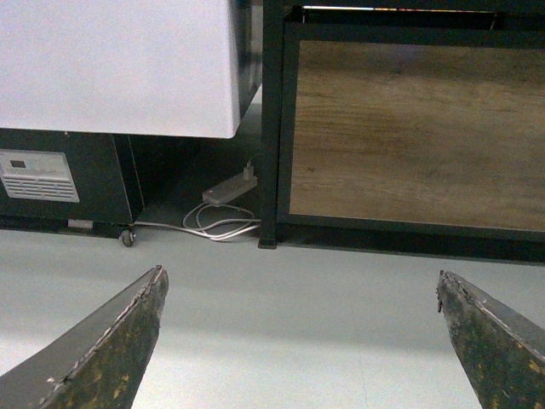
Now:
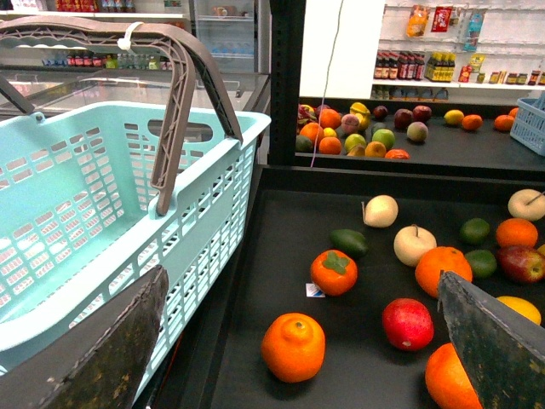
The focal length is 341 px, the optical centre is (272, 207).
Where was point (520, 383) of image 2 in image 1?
on the gripper
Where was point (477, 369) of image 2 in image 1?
on the gripper
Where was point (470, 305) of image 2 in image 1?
on the gripper
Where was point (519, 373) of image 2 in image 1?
on the gripper
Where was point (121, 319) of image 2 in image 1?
on the gripper
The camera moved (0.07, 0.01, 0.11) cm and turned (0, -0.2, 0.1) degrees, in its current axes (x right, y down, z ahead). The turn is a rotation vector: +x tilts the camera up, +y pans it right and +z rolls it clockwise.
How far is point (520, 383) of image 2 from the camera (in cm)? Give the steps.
Same point in image 1: it moves with the camera, so can't triangulate
Depth by eye ≈ 7.2 cm
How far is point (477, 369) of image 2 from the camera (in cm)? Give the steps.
Same point in image 1: it moves with the camera, so can't triangulate
Depth by eye ≈ 8.4 cm
